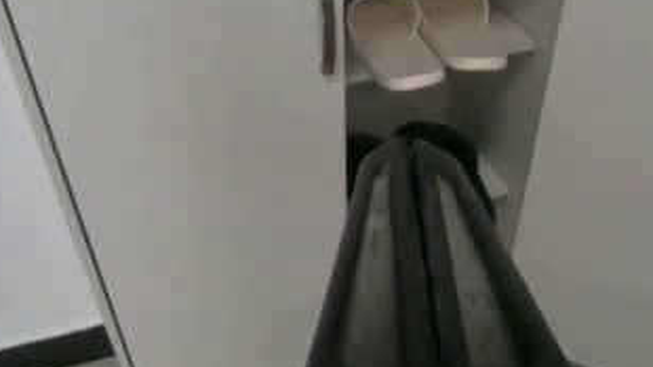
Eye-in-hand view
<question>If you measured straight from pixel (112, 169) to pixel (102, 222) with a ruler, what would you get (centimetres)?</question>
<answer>My estimate is 5.3 centimetres.</answer>
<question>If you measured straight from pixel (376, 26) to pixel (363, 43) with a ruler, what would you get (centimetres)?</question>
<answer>My estimate is 3.3 centimetres.</answer>
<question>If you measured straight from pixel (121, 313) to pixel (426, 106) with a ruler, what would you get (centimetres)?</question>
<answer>My estimate is 51.1 centimetres.</answer>
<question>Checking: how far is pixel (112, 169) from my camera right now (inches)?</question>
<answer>It's roughly 21.6 inches from the lens.</answer>
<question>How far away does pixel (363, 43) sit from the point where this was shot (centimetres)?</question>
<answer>Its depth is about 67.5 centimetres.</answer>
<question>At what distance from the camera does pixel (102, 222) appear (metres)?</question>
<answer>Close to 0.574 metres.</answer>
